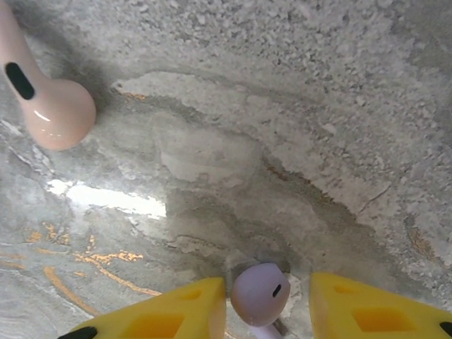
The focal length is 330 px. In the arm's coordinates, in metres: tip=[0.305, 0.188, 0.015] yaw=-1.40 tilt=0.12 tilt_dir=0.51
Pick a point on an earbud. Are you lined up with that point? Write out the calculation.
Earbud: at (261, 290)
Spot straight below the gripper: (267, 289)
Error right in the picture ≈ -0.001 m
Error up in the picture ≈ 0.004 m
Picture right, in the arm's axes = (cos(yaw), sin(yaw)) = (cos(-1.40), sin(-1.40)) = (0.170, -0.985)
Picture up, in the arm's axes = (-sin(yaw), cos(yaw)) = (0.985, 0.170)
Move = error right × picture right + error up × picture up = -0.001 × (0.170, -0.985) + 0.004 × (0.985, 0.170) = (0.004, 0.002) m
Goal = tip + move = (0.305, 0.188) + (0.004, 0.002) = (0.309, 0.190) m
Distance to move = √(0.004² + 0.002²) = 0.004 m
Lined up (within 0.02 m)? 0.004 < 0.02, so yes
